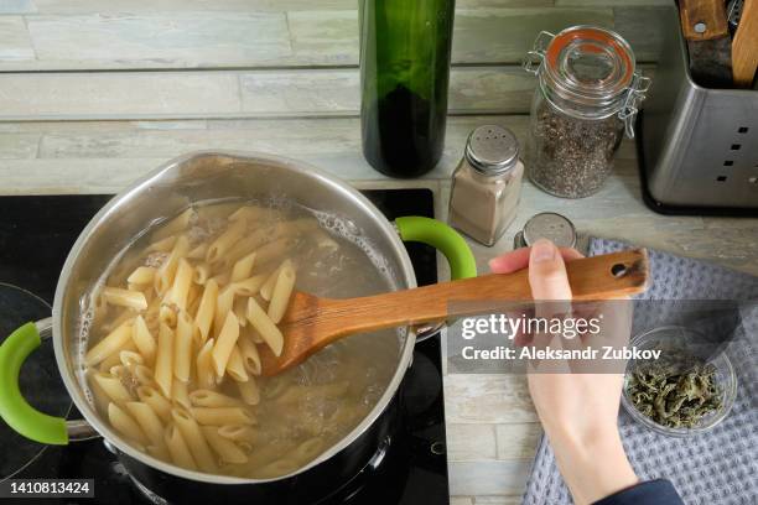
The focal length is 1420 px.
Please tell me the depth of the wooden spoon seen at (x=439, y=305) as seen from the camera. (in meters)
I'd estimate 0.824 m.
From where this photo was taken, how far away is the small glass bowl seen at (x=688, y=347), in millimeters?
Somewhere near 926 mm.
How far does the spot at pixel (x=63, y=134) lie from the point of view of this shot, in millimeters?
Around 1044 mm.
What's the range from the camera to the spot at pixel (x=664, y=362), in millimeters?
Close to 917 mm.
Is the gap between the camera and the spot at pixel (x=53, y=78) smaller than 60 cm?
no
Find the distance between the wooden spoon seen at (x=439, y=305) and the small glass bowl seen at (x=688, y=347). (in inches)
About 7.8 in apart.
